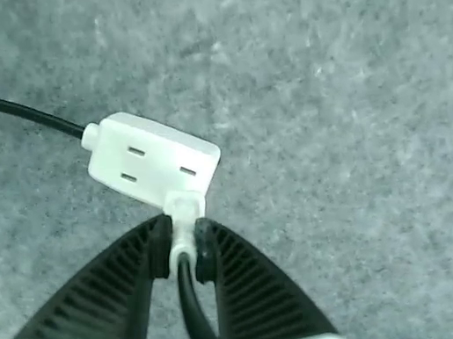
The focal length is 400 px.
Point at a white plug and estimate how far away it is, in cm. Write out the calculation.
Pixel: (142, 158)
Opposite edges: (83, 137), (209, 184)
Size in the image = sqrt((209 - 83)^2 + (184 - 137)^2) = 134 px
Actual size: about 5.7 cm
Distance = focal length * actual size / size in the image = 400 * 5.7 / 134 = 17.0 cm
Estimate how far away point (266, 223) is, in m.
0.174
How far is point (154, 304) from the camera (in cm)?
19.7
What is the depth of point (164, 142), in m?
0.152
